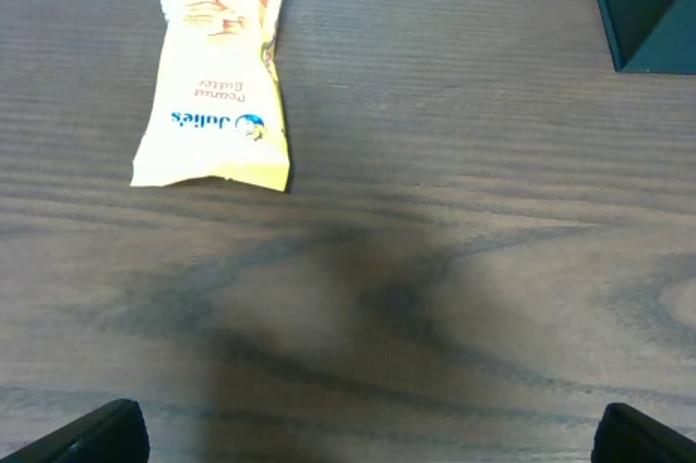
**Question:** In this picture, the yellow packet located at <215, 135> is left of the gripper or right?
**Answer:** left

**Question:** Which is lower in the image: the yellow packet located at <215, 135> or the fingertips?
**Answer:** the fingertips

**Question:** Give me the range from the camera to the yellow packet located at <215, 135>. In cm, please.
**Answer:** 20.6

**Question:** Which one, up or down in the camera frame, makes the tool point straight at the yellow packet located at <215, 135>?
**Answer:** up

